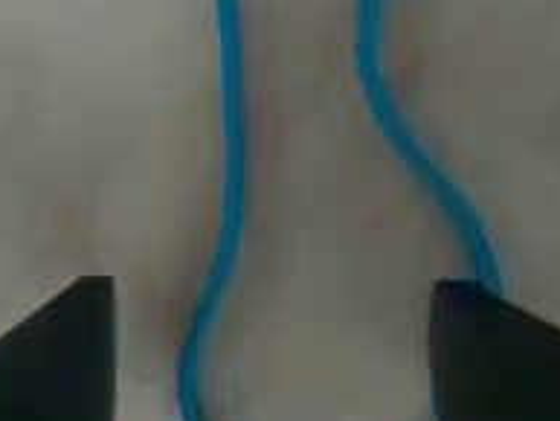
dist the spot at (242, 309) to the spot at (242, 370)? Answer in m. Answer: 0.008
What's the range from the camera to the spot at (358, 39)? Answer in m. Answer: 0.103
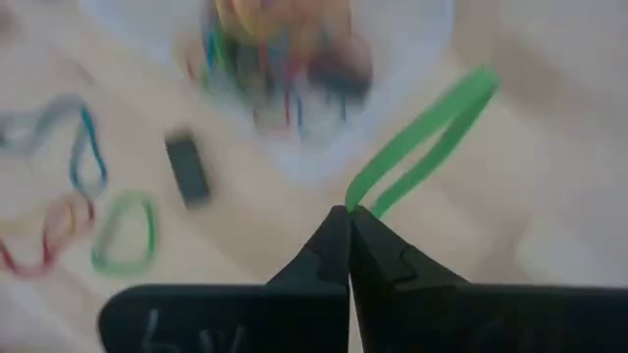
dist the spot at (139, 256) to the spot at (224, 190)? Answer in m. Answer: 0.089
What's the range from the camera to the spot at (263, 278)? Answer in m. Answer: 0.255
